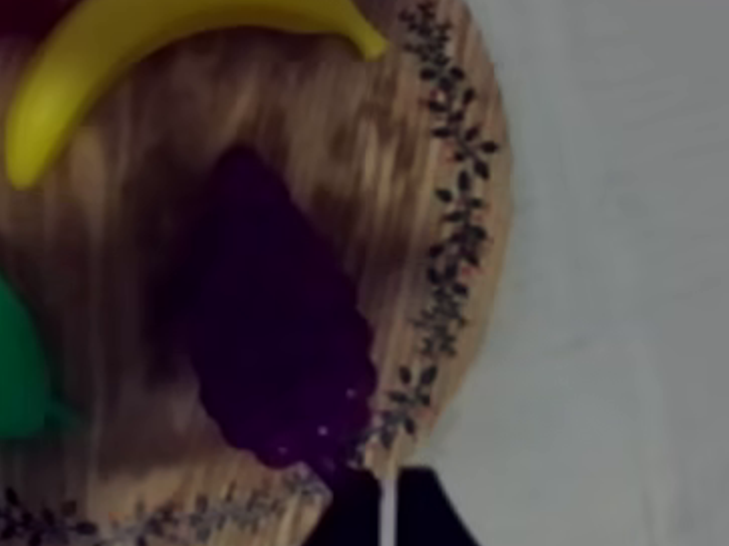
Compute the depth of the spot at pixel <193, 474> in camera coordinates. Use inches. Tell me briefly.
The distance between the lens and the spot at pixel <193, 474> is 11.2 in.

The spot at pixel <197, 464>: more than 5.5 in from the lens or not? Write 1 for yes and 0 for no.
1

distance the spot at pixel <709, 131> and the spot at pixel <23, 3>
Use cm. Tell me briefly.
The distance from the spot at pixel <709, 131> to the spot at pixel <23, 3> is 31.0 cm.

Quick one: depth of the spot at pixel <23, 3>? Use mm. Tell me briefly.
Seen from the camera, the spot at pixel <23, 3> lies at a depth of 242 mm.

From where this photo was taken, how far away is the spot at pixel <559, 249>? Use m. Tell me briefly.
The spot at pixel <559, 249> sits 0.332 m from the camera.

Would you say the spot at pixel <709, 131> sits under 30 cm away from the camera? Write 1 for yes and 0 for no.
0

